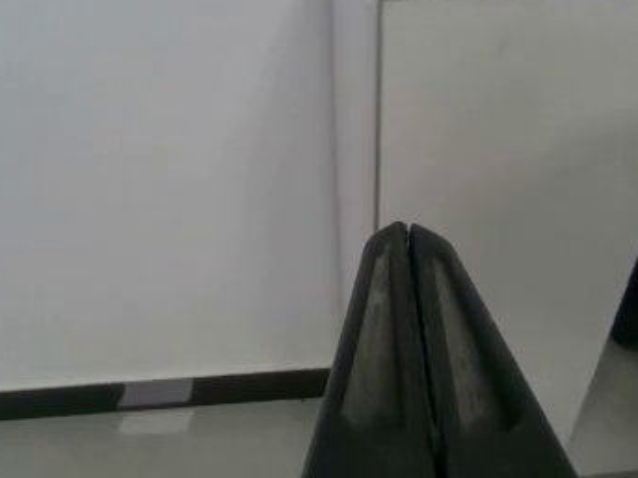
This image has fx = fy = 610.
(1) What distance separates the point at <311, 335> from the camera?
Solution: 1.010 metres
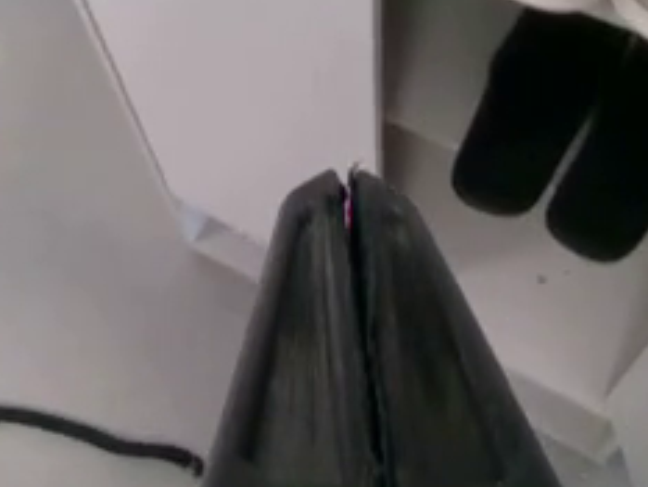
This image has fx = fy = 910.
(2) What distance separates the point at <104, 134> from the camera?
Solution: 1.238 metres
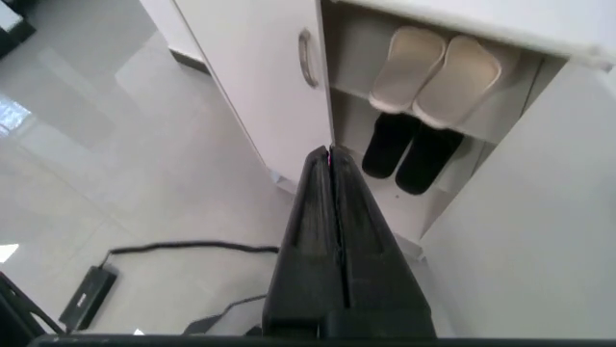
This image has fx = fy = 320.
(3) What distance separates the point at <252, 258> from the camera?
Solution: 1.056 metres
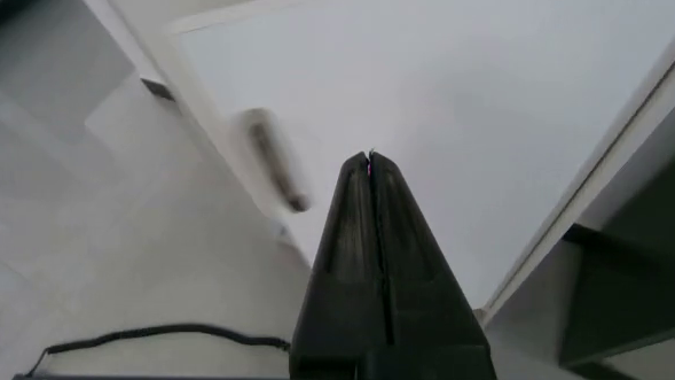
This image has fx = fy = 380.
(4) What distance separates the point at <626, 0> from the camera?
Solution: 0.223 metres
